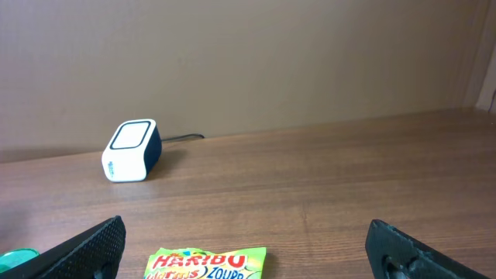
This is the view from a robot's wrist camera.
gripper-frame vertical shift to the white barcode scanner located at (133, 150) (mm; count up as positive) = -150
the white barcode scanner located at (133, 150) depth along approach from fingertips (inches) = 14.0
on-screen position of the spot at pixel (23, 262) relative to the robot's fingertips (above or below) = below
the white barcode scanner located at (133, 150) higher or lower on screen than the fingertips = higher
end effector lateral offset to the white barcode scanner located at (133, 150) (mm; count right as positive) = -218
